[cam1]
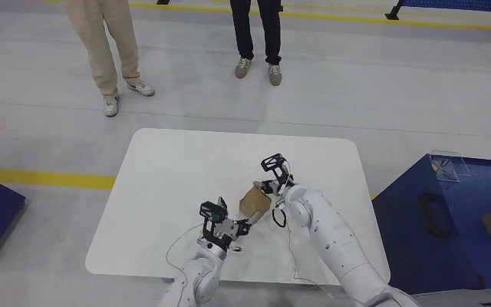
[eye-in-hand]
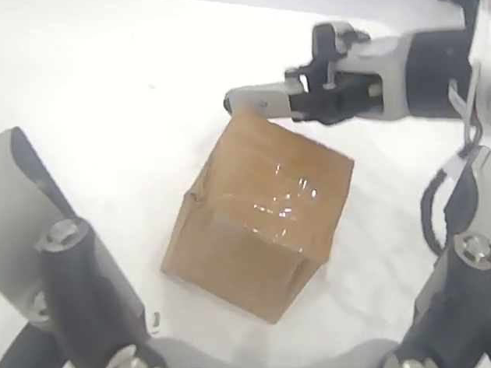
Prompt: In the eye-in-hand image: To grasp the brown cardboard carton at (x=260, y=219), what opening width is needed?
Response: 0.074 m

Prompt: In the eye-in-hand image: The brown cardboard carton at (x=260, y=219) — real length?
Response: 0.107 m

